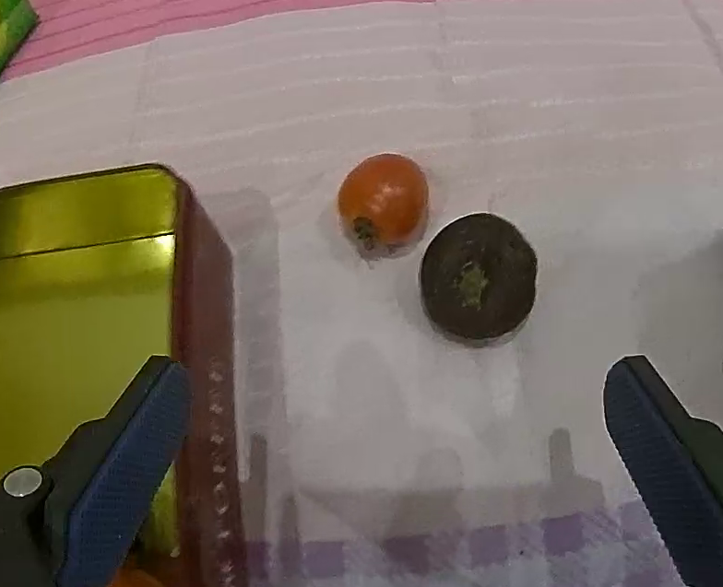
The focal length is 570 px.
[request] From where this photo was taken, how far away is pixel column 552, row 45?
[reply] Maybe 0.243 meters.
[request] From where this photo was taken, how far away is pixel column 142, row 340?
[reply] Maybe 0.205 meters.
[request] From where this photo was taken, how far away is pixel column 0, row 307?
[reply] Maybe 0.217 meters.
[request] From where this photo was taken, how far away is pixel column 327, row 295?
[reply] Maybe 0.206 meters.
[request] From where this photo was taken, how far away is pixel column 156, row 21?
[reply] Maybe 0.286 meters.
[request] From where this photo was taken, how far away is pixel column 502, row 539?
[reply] Maybe 0.164 meters.
